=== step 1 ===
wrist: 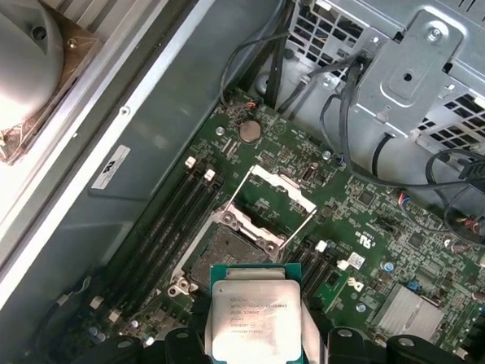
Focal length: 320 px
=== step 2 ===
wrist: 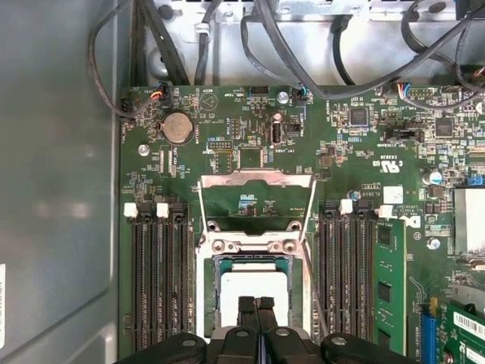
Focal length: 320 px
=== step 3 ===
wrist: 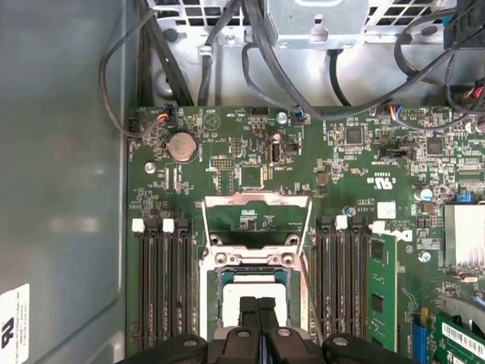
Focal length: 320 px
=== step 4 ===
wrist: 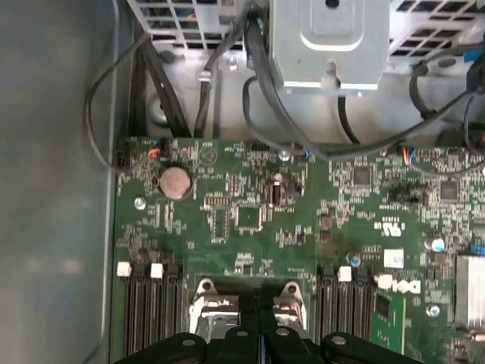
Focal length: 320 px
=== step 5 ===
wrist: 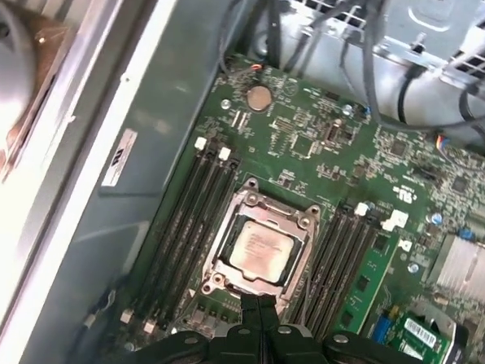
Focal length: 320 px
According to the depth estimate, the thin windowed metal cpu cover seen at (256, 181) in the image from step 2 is 0.217 m from the camera.
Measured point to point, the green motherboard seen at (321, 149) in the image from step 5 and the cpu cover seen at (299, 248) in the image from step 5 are 0.083 m apart.
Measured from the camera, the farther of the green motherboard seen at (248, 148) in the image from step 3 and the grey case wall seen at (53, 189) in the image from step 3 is the green motherboard.
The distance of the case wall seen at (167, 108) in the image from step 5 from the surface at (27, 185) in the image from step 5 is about 0.186 m.
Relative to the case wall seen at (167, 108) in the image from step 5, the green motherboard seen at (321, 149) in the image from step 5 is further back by 0.072 m.
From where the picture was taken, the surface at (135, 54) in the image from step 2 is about 0.235 m away.
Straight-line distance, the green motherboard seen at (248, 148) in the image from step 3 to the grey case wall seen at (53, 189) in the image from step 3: 0.128 m.
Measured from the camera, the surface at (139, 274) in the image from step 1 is 0.292 m away.
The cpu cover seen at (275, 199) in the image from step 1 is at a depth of 0.297 m.
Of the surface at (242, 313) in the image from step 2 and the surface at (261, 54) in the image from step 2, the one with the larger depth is the surface at (261, 54) in the image from step 2.
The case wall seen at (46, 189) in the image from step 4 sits 0.142 m from the camera.
